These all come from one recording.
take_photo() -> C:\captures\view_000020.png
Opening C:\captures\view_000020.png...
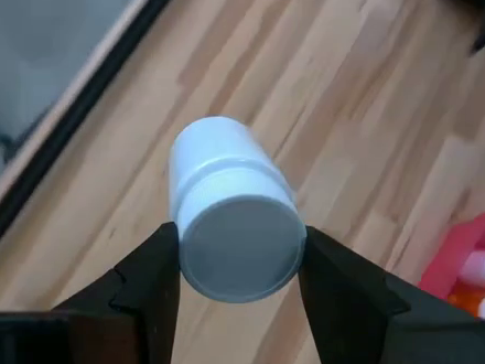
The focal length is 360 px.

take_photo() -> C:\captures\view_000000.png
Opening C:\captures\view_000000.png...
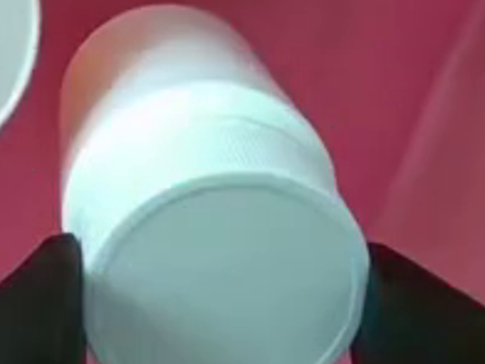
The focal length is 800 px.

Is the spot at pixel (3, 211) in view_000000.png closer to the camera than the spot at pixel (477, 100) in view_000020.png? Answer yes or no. Yes.
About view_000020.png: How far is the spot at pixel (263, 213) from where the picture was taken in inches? Approx. 3.8 inches.
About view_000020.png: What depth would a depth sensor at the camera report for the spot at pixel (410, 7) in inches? Approx. 20.8 inches.
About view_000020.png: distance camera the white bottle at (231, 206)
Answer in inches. Approx. 3.7 inches.
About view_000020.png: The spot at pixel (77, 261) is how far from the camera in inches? Approx. 15.9 inches.
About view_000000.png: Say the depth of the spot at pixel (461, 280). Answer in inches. Approx. 9.1 inches.
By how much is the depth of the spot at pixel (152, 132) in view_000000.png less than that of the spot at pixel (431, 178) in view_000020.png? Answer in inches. 14.5 inches.
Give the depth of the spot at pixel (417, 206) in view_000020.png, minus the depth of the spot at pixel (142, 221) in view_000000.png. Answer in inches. 14.6 inches.
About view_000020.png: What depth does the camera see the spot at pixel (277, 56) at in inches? Approx. 19.2 inches.
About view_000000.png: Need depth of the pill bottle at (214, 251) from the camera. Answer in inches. Approx. 3.8 inches.
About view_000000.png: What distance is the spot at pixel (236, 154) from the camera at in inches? Approx. 3.9 inches.
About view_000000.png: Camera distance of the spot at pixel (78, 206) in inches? Approx. 4.2 inches.
